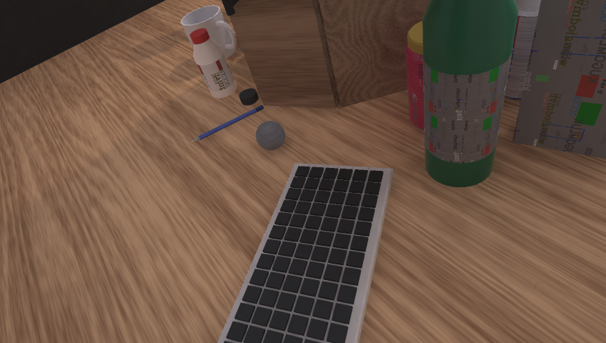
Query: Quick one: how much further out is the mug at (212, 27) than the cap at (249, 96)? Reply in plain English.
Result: About 4.1 inches.
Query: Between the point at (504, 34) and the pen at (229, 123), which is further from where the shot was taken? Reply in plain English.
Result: the pen at (229, 123)
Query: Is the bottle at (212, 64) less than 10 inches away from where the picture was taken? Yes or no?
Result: no
